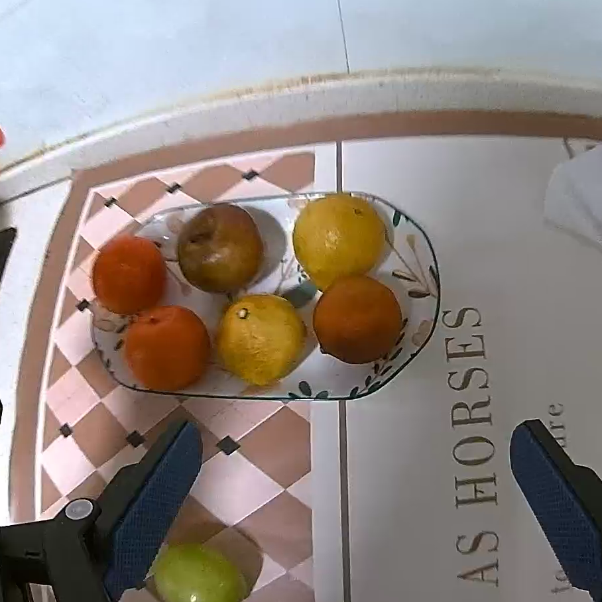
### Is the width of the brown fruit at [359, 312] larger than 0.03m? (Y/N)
Y

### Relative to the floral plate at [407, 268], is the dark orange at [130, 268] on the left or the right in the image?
left

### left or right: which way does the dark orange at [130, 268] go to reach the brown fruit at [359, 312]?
right

